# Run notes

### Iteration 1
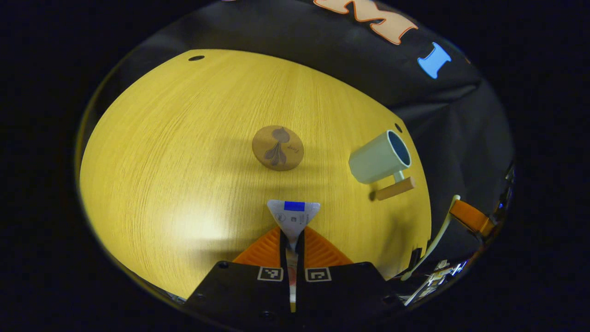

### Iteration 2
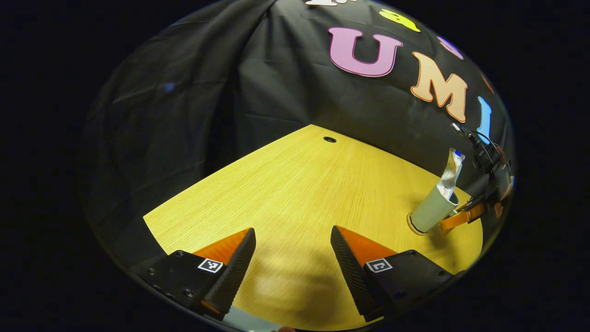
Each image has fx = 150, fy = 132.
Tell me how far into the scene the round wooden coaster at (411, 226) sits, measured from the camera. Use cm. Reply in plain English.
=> The round wooden coaster at (411, 226) sits 23.1 centimeters from the camera.
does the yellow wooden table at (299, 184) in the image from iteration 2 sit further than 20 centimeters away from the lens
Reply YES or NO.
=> YES.
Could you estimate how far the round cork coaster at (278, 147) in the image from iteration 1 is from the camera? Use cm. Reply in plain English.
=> From where the picture was taken, the round cork coaster at (278, 147) in the image from iteration 1 is about 21.7 centimeters away.
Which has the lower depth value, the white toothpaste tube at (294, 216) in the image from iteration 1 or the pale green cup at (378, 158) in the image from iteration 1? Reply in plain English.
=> The nearer to the camera, of the white toothpaste tube at (294, 216) in the image from iteration 1 and the pale green cup at (378, 158) in the image from iteration 1, is the white toothpaste tube.
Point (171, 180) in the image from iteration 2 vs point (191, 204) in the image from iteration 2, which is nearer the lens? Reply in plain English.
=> Out of point (171, 180) in the image from iteration 2 and point (191, 204) in the image from iteration 2, closest to the camera is point (191, 204) in the image from iteration 2.
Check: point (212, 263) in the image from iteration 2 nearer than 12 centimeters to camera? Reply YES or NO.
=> YES.
